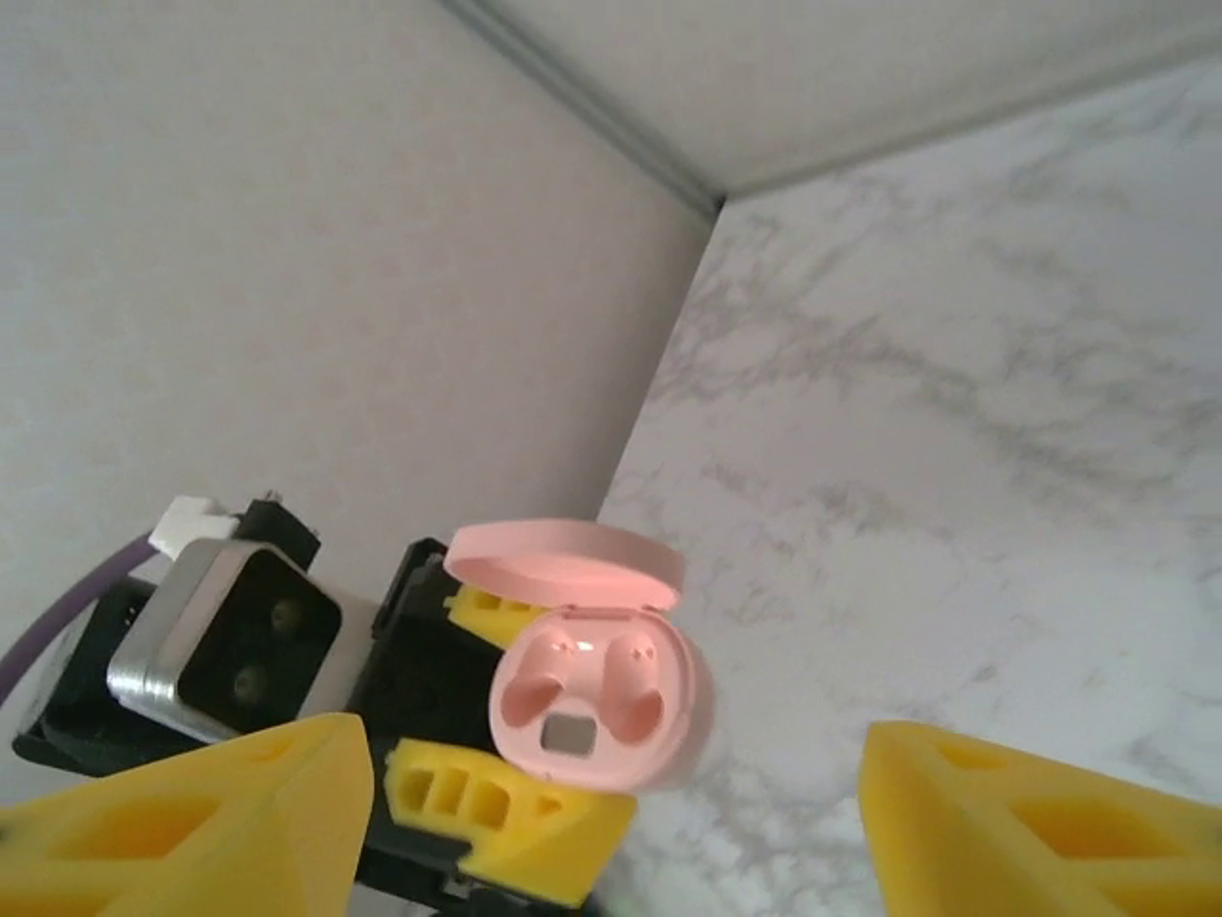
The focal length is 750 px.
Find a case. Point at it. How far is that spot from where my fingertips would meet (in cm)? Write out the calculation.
Where the fingertips would meet: pixel (622, 742), depth ≈ 9.4 cm
Case: pixel (600, 698), depth ≈ 16.9 cm
Forward = object depth - fingertip depth = 16.9 - 9.4 = 7.5 cm
Right of the fingertips ≈ -0.4 cm
Down from the fingertips ≈ 1.9 cm
Straight-line distance = sqrt(forward^2 + right^2 + down^2) = sqrt(7.5^2 + (-0.4)^2 + 1.9^2) = 7.7 cm
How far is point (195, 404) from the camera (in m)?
0.657
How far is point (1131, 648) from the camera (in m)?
0.390
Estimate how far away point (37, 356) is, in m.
0.590
